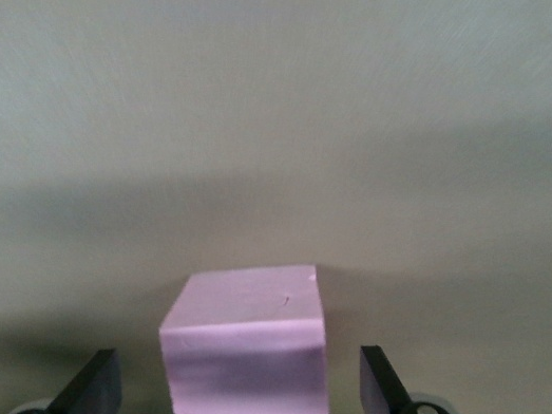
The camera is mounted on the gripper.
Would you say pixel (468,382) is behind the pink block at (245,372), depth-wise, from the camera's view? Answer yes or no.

Yes

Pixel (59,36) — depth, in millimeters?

194

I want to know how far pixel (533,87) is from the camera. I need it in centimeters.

19.1

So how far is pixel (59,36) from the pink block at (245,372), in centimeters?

17.7

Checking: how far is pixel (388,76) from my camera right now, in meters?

0.193

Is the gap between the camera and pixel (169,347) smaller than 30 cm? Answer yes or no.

Yes

